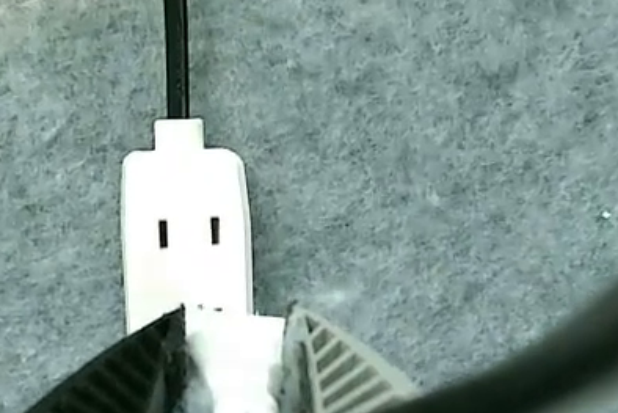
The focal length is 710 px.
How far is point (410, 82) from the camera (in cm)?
18.9
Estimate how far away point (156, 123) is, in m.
0.168
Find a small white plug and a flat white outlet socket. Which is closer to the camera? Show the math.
Small white plug: pixel (237, 394), depth ≈ 11.8 cm
Flat white outlet socket: pixel (187, 231), depth ≈ 16.4 cm
Compare the depths: 11.8 < 16.4
Closer: small white plug
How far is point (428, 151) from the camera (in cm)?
19.2
